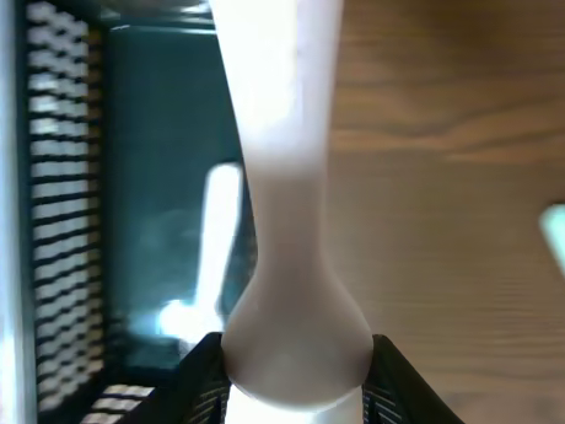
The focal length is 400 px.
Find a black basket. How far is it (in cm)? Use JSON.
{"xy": [127, 130], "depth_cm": 28.7}
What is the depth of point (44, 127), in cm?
22.1
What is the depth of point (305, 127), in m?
0.080
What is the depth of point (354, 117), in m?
0.284
